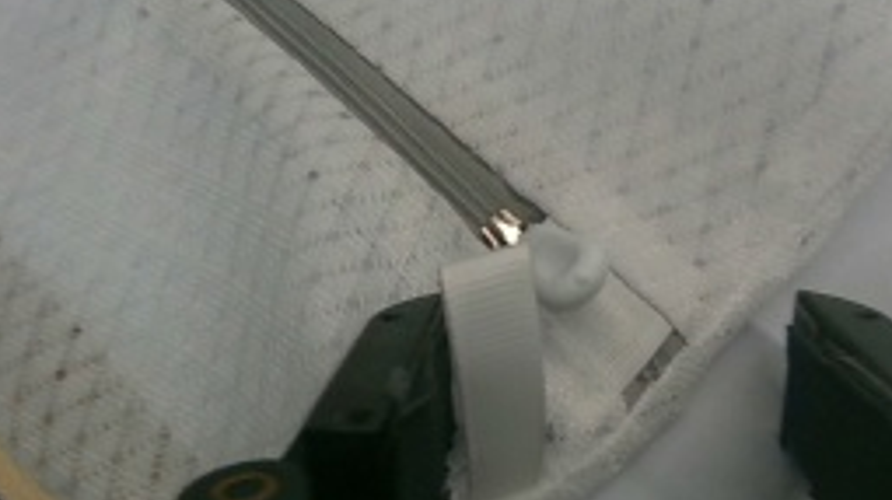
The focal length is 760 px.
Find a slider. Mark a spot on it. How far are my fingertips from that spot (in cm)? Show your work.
Where the fingertips would meet: at (615, 354), depth ≈ 11.2 cm
Slider: at (568, 267), depth ≈ 10.8 cm
Ahead = object depth - fingertip depth = 10.8 - 11.2 = -0.4 cm
Right of the fingertips ≈ -0.7 cm
Down from the fingertips ≈ -1.3 cm
Distance = √(ahead² + right² + down²) = √((-0.4)² + (-0.7)² + (-1.3)²) = 1.5 cm
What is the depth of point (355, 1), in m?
0.143
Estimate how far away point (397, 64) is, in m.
0.131
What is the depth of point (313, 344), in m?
0.106
